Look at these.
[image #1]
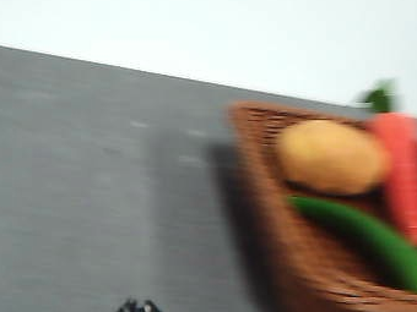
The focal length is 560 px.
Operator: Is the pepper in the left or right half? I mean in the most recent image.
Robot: right
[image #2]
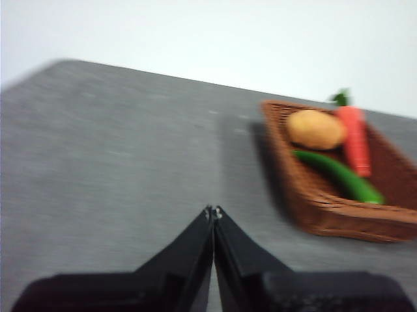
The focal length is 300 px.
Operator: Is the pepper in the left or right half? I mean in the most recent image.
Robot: right
